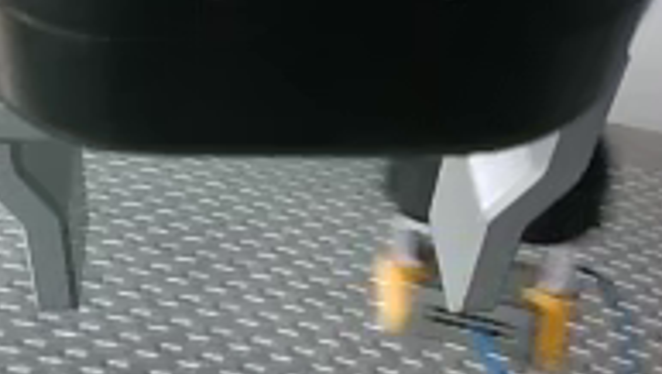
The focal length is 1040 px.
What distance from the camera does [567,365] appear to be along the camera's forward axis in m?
0.523

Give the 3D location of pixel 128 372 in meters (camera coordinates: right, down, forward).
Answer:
(-0.090, 0.083, 0.457)

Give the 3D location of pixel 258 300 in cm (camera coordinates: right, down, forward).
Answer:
(-3.6, 5.7, 52.0)

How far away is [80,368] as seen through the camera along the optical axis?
0.452 metres

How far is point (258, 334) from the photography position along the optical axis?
497 millimetres

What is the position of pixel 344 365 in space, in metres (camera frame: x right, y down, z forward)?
(0.006, 0.084, 0.491)

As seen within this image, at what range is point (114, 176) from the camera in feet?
1.950

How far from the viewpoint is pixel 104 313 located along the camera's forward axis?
48.8 centimetres

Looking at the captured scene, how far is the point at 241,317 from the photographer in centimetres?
50.6

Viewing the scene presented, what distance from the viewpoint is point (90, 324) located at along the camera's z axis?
1.575 ft

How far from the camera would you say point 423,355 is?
1.668 ft

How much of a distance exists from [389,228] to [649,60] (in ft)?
0.967

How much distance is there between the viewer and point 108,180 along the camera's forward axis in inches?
23.25

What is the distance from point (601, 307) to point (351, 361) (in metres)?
0.154

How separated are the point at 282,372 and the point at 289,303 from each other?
5.3 cm

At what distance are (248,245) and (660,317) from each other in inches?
8.58
